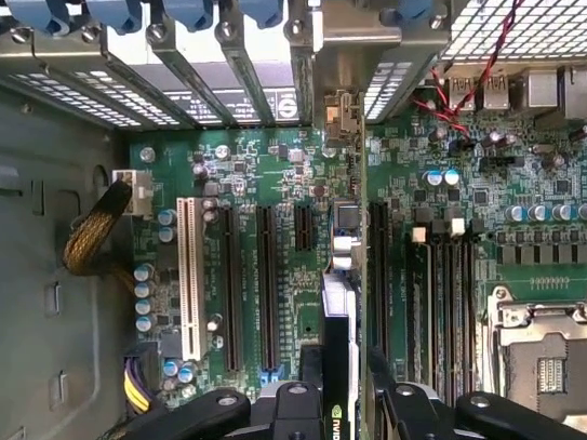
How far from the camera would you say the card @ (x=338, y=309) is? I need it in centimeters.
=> Maybe 14.4 cm.
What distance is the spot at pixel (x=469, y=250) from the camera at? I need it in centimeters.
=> I'd estimate 22.6 cm.
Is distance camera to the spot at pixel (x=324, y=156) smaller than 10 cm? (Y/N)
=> N
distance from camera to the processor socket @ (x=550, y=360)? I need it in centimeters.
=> Around 22.8 cm.
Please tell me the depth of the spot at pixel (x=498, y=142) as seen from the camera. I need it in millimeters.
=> Close to 222 mm.
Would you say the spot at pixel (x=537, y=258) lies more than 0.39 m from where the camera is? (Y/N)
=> N
